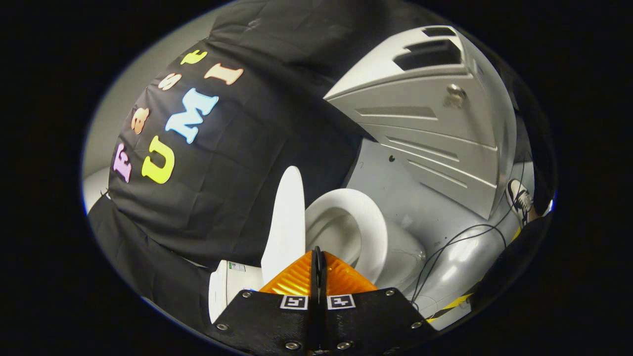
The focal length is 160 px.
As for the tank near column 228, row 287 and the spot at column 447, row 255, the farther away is the spot at column 447, row 255.
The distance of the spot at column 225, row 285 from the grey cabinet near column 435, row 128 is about 65.3cm.
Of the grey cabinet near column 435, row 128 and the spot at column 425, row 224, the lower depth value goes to the grey cabinet near column 435, row 128.
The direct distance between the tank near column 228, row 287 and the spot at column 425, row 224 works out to 76.2cm.
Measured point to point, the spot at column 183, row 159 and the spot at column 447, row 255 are 144.4cm apart.
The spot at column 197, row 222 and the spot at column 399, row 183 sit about 126.4cm from each other.
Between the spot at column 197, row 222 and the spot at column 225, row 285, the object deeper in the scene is the spot at column 197, row 222.
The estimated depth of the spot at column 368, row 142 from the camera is 116.3cm.
